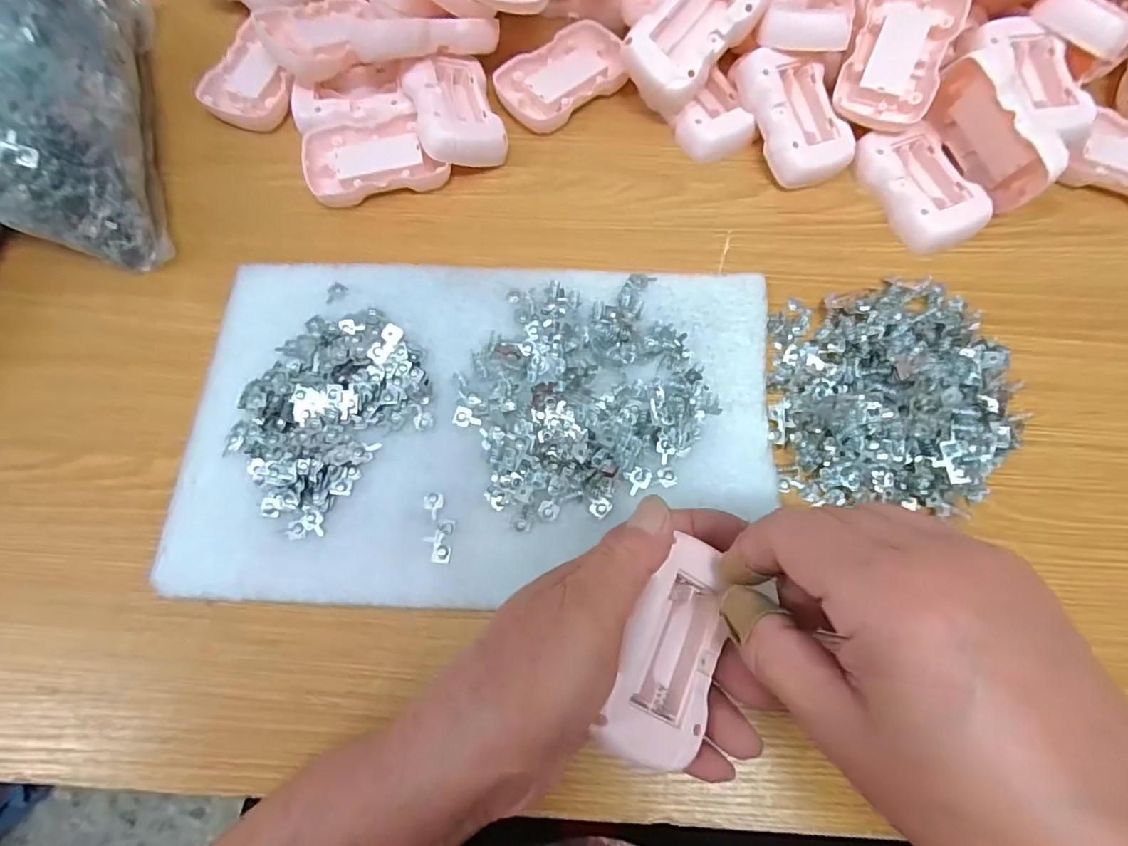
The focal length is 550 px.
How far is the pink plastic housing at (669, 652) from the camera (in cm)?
22.0
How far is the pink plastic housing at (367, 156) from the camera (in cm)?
34.3
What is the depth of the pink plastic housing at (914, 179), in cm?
33.5
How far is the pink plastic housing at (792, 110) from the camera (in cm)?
34.0
